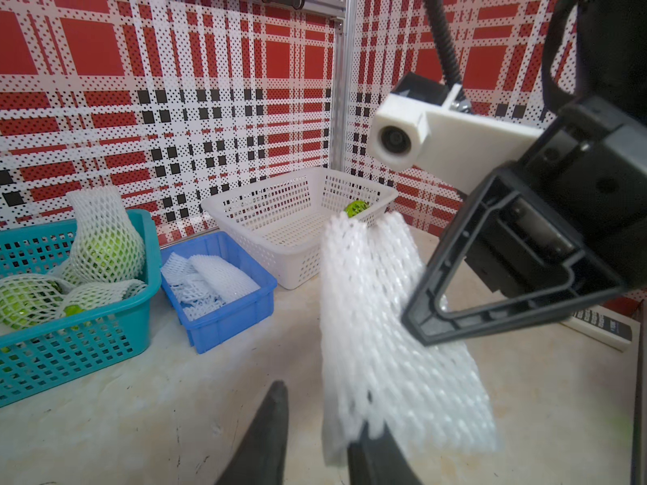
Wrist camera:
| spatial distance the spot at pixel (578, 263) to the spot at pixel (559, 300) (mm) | 17 |
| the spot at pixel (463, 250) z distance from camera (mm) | 123 |
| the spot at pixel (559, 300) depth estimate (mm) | 112 |
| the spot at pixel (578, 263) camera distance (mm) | 114 |
